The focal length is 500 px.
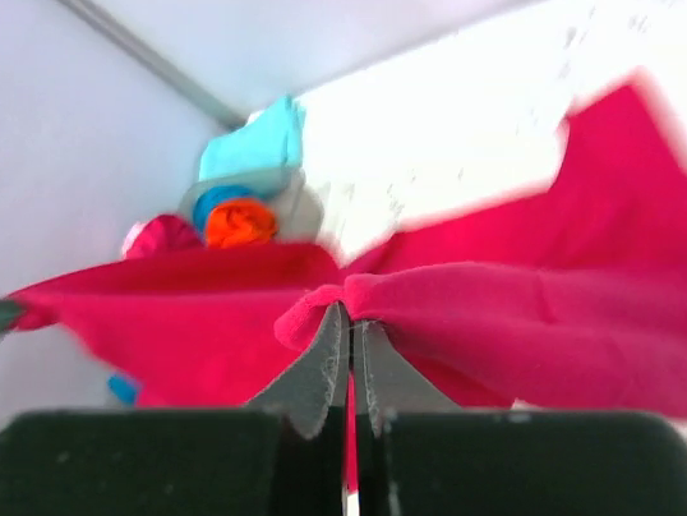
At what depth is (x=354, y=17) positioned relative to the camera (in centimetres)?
78.0

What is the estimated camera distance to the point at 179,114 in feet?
3.283

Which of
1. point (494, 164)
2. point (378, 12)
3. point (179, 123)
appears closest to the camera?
point (494, 164)

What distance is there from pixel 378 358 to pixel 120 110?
93.9 centimetres

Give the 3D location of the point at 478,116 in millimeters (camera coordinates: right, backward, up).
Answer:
(184, -671, 193)

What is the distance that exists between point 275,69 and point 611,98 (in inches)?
23.33

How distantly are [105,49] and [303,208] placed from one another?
46.5cm

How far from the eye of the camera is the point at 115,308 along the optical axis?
0.345 meters

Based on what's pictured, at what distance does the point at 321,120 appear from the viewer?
0.889 metres

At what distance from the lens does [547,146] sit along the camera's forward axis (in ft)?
1.928

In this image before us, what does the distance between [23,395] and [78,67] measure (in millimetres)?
534

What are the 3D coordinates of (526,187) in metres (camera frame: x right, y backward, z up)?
(0.217, -0.583, 0.084)

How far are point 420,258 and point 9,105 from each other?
658 millimetres

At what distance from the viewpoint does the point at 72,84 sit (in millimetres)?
835

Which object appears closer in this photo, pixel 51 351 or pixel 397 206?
pixel 397 206

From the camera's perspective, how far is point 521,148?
0.608 metres

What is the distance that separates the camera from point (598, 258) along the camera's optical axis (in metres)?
0.476

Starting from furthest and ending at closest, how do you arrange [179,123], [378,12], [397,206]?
[179,123] → [378,12] → [397,206]

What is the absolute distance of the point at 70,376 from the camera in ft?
2.606

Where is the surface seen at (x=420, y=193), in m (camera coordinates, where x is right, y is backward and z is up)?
(0.106, -0.680, 0.088)

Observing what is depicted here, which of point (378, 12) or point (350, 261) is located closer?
point (350, 261)

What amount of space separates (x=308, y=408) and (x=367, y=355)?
28mm
